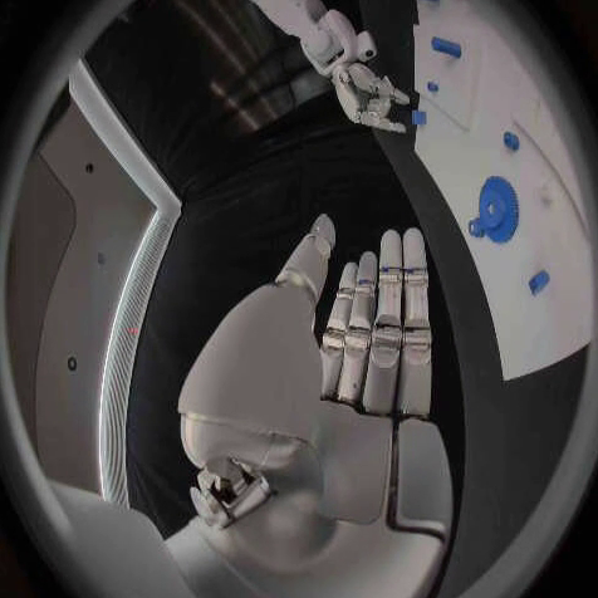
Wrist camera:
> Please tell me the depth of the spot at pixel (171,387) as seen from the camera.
Around 699 millimetres
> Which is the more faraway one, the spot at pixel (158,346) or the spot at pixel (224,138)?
The spot at pixel (224,138)
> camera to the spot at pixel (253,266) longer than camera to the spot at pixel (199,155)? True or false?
False
